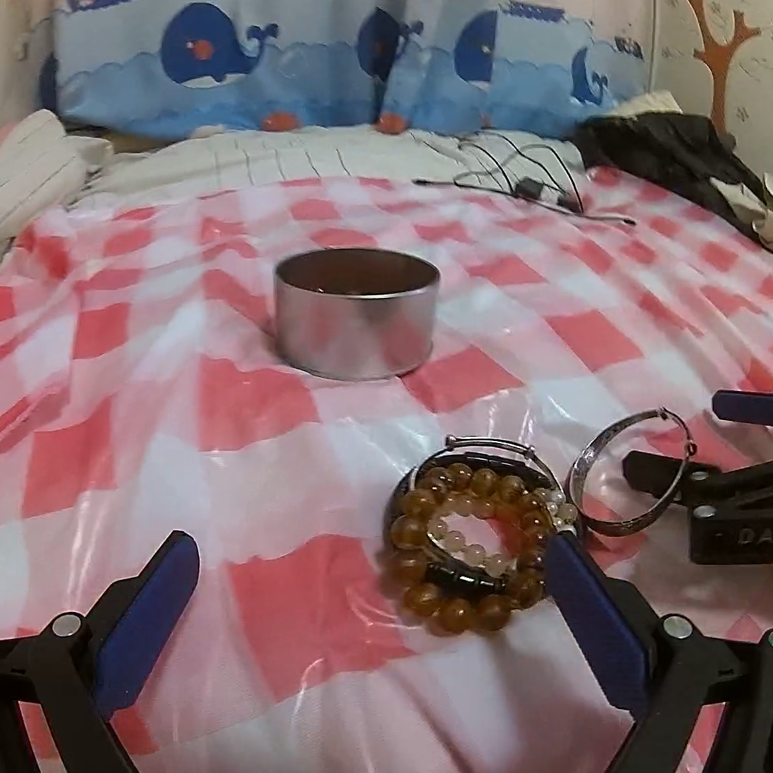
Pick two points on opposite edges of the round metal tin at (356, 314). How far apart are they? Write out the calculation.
Physical span ~ 9.2 cm
Endpoints: (273, 314), (435, 314)
Span in the image = 435 - 273 = 162 px
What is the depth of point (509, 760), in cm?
8.5
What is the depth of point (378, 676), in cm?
10.9
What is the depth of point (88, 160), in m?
0.64
